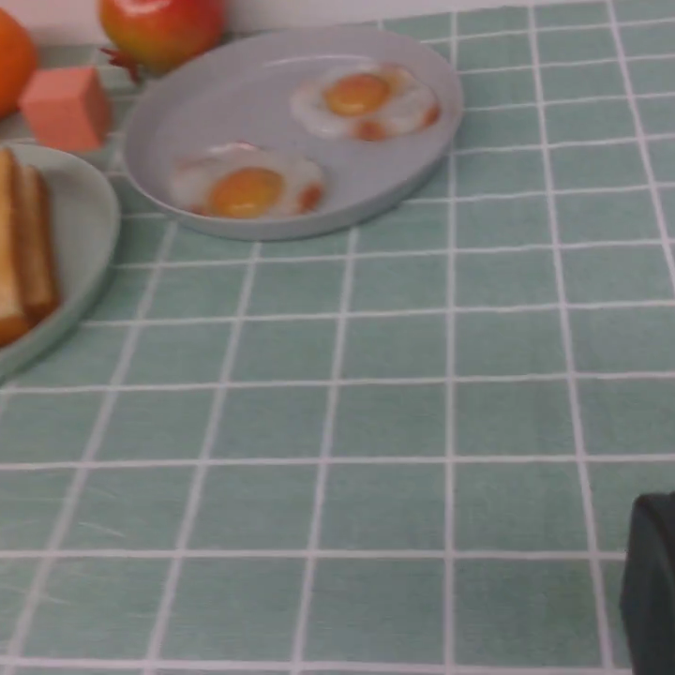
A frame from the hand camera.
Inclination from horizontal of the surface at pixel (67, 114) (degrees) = 89
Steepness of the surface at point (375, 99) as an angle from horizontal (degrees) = 3
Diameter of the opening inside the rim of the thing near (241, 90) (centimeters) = 18
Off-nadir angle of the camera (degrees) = 45
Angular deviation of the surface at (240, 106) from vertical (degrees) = 88
